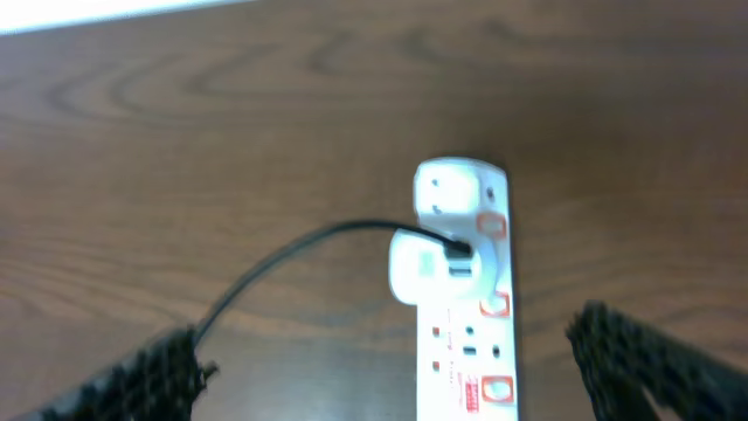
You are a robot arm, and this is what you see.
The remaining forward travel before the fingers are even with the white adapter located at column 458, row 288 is 12 cm.
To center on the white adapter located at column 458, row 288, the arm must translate right.
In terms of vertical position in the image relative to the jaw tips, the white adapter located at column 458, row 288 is further up.
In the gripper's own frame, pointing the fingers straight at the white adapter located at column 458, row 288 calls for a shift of 5 cm to the right and 7 cm down.
